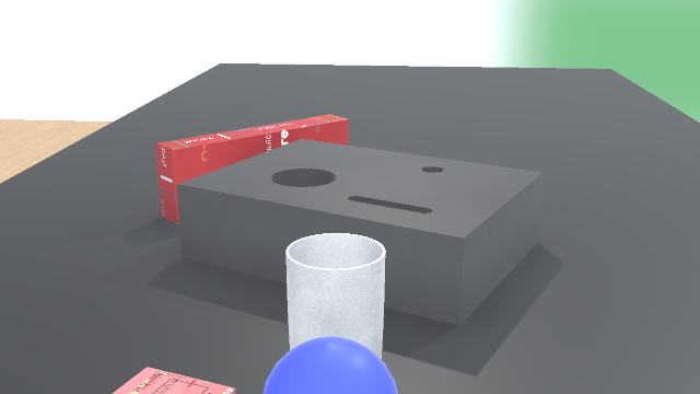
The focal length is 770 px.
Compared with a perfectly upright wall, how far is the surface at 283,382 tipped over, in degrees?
40 deg
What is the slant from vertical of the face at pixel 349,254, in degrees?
0 deg
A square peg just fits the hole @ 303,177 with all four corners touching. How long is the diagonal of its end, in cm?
5 cm
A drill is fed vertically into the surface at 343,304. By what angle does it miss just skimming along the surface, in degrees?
0 deg
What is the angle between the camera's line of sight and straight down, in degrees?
72 deg
